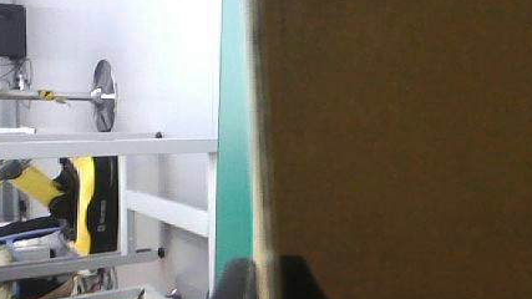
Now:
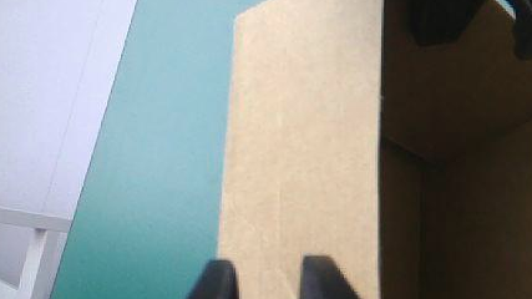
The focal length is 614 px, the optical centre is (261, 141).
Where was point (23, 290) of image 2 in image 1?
[211, 211]
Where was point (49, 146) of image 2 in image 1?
[202, 72]
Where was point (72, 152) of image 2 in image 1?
hidden
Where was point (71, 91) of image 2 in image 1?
[208, 12]
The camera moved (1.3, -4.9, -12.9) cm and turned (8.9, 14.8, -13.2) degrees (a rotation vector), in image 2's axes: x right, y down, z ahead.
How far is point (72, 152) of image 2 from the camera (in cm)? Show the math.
In image 1: hidden, so can't triangulate
Depth by eye: about 256.9 cm
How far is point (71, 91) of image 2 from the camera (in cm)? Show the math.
In image 1: (208, 12)
Lens distortion: small
With the camera's turn undone = (208, 12) rotated by (-8.9, -14.8, 13.2) degrees = (67, 77)
Disparity in y = 77 - 91 = -14 px
Pixels from centre = 77 - 141 = -64 px
Depth = (focal length * move down - pixels from centre * move ahead) / disparity = (614 * (-4.9) - (-64) * (-12.9)) / (-14) = (-3008.6 - 825.6) / (-14) = -3834.2 / (-14) = 273.9 cm
